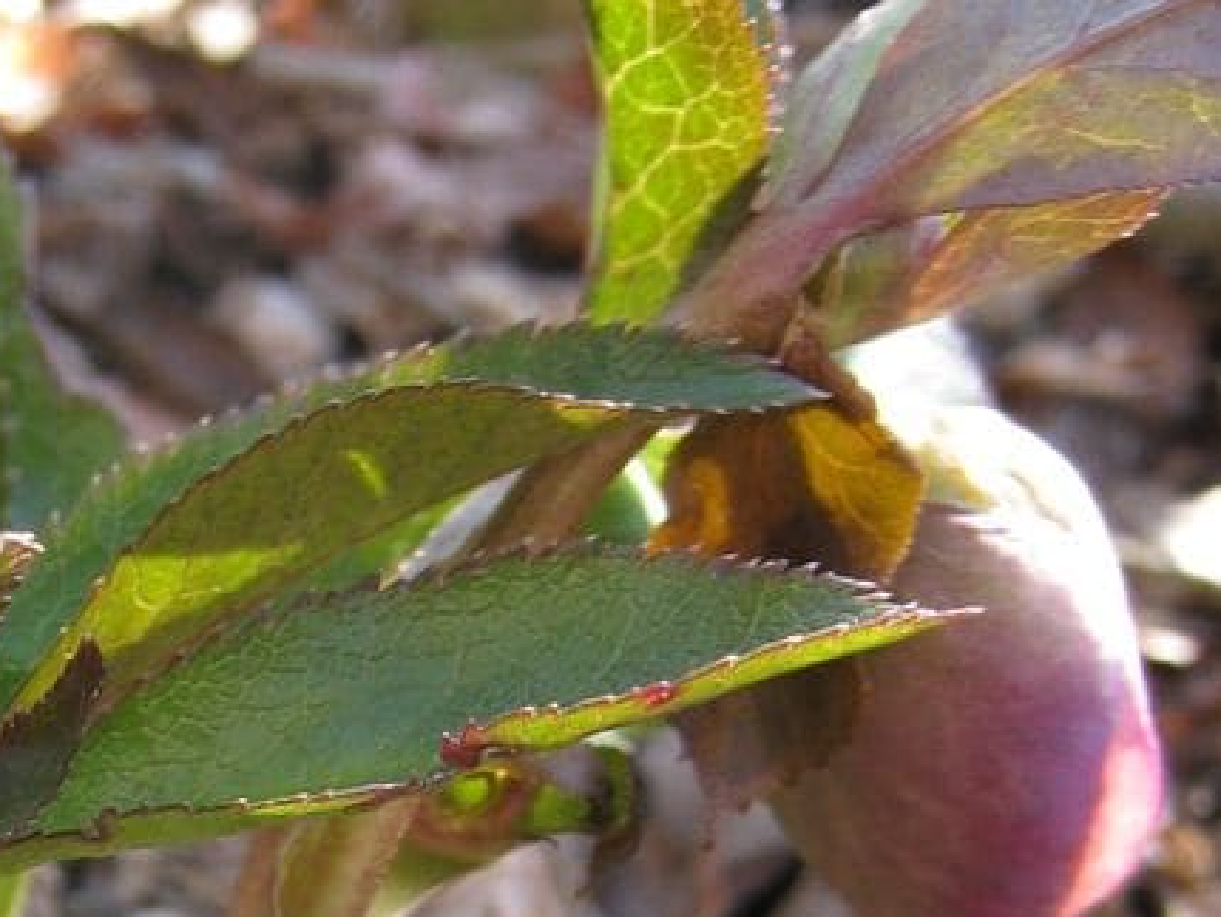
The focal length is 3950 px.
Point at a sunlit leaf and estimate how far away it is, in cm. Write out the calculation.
Position in the image: (444, 679)
Edge pixels: (55, 787), (887, 597)
Size in pixels = √((887 - 55)² + (787 - 597)²) = 853 px
Physical size ≈ 5.1 cm
Depth = focal length × physical size / size in pixels = 3950 × 5.1 / 853 = 23.6 cm
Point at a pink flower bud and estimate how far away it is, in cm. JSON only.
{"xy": [992, 714], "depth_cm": 27.0}
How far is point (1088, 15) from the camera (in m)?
0.238
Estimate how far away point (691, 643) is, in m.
0.235
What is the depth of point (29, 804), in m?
0.241
